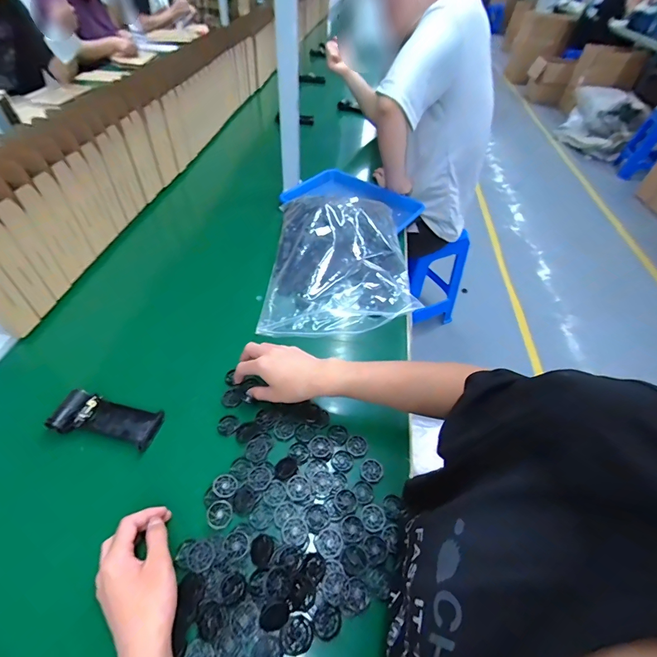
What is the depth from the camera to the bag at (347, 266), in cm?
76.4
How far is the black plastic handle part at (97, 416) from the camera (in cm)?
52.9
